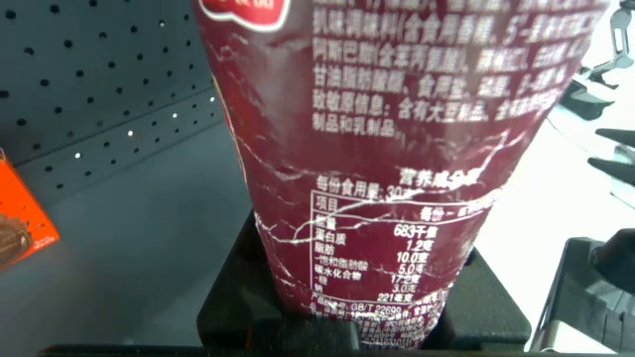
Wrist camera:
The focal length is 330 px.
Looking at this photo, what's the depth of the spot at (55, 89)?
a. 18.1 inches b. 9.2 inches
b
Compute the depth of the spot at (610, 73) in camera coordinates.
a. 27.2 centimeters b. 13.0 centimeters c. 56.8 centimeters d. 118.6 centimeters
d
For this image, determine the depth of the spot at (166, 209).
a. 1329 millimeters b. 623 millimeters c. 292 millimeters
c
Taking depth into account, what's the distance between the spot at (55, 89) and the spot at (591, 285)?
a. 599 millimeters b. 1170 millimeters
a
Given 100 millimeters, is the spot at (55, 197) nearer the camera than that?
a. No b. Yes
a
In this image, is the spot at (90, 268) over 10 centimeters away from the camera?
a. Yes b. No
a
